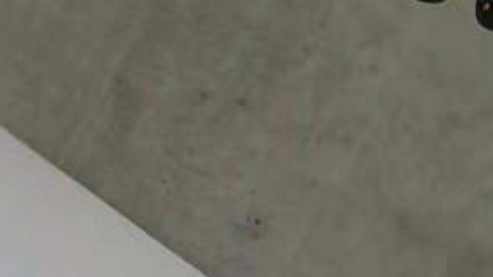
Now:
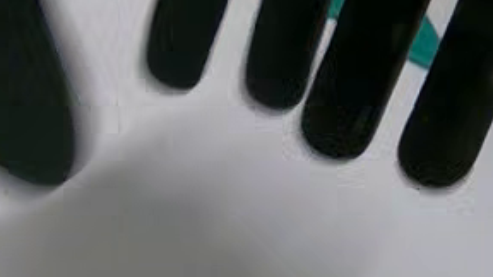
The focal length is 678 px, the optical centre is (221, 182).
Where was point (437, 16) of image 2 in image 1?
out of view
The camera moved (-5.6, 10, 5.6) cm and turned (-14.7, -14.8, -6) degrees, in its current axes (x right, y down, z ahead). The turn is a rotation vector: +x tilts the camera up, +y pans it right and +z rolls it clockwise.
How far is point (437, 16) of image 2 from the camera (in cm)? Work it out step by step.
Match in image 1: out of view, so can't triangulate
Estimated depth ~ 55.0 cm
